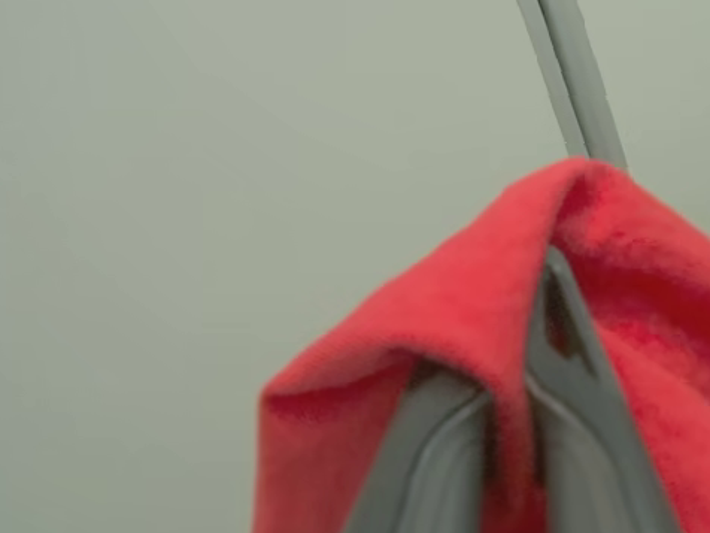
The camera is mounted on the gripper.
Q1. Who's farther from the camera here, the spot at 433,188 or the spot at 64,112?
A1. The spot at 433,188.

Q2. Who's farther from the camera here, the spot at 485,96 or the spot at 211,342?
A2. The spot at 485,96.

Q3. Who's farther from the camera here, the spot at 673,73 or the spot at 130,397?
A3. The spot at 673,73.

